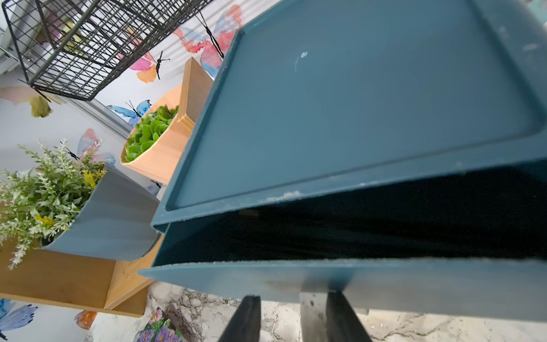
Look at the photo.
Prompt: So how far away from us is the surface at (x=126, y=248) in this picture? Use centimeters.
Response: 36.3cm

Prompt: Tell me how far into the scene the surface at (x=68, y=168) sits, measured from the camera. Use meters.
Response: 0.321m

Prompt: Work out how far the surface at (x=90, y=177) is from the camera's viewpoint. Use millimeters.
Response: 332mm

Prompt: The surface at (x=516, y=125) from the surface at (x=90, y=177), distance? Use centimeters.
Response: 41.7cm

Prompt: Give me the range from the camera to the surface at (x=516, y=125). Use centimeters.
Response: 6.0cm

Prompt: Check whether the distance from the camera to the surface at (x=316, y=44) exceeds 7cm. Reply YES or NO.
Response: YES

